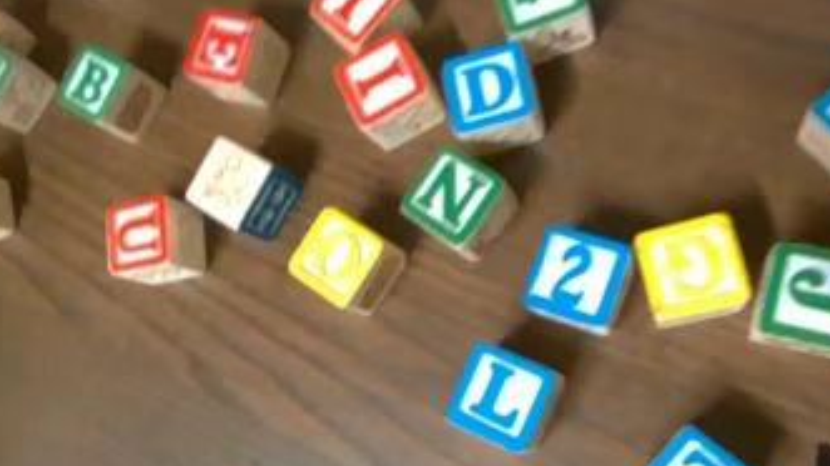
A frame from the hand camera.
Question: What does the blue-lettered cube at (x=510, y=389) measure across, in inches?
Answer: 1.2 inches

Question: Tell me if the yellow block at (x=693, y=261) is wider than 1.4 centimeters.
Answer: Yes

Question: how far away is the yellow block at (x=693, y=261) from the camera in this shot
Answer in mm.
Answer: 265 millimeters

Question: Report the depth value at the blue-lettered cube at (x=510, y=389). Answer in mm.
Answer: 279 millimeters

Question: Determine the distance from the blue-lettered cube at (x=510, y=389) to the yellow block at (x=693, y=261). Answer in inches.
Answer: 2.9 inches

